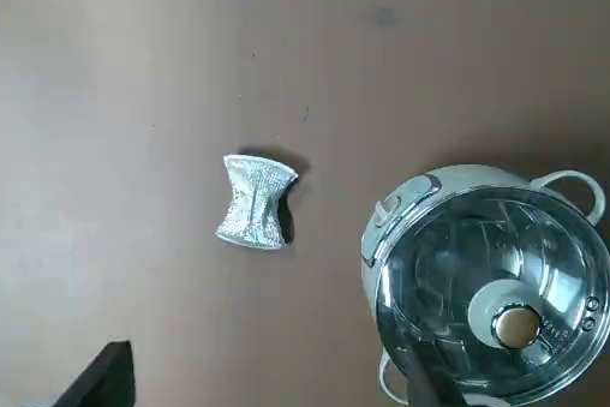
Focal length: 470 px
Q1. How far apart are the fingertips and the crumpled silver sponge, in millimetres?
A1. 429

